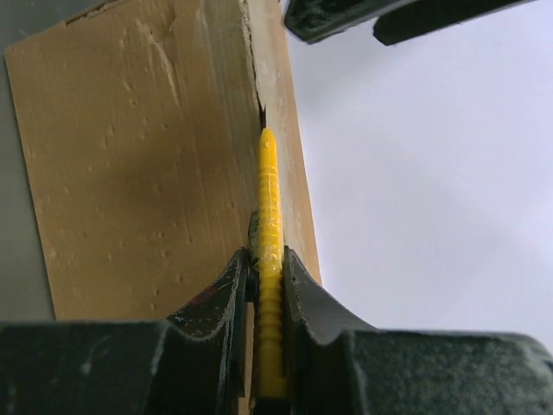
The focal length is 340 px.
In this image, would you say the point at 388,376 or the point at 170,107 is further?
the point at 170,107

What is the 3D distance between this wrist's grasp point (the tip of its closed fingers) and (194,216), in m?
0.056

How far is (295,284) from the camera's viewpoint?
0.104 m

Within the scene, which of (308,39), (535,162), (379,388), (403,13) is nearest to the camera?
(379,388)

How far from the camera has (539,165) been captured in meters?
0.599

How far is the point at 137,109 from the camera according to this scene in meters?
0.192

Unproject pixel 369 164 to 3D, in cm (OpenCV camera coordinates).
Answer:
(19.6, -9.6, 71.3)

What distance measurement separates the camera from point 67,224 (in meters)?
0.231

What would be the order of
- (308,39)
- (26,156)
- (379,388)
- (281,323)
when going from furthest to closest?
(26,156)
(308,39)
(281,323)
(379,388)

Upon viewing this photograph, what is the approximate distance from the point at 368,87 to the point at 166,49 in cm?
58.8

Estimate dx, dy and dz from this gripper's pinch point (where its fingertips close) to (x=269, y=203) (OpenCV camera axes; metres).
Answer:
(0.001, -0.023, -0.015)

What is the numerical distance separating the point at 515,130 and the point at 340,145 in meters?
0.320

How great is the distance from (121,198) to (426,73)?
63.4 cm

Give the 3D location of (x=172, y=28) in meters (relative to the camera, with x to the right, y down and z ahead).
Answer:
(-0.055, -0.095, 0.177)

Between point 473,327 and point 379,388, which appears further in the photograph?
point 473,327

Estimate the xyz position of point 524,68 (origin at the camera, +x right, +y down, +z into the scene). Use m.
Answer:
(0.433, -0.247, 0.584)

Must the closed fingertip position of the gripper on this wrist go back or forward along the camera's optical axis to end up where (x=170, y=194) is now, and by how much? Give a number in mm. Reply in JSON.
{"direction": "forward", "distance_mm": 40}

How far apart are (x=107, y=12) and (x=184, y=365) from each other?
226 millimetres

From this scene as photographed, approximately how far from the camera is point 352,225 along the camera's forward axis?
750mm

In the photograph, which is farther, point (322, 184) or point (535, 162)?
point (322, 184)

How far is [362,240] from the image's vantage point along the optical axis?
2.448 ft

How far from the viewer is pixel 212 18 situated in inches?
6.54

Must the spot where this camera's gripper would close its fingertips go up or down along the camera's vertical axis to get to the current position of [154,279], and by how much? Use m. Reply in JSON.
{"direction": "down", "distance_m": 0.022}

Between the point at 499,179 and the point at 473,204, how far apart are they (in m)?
0.064

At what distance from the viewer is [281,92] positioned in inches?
7.62

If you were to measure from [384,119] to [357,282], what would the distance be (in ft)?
1.175

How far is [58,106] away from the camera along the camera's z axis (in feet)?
0.725
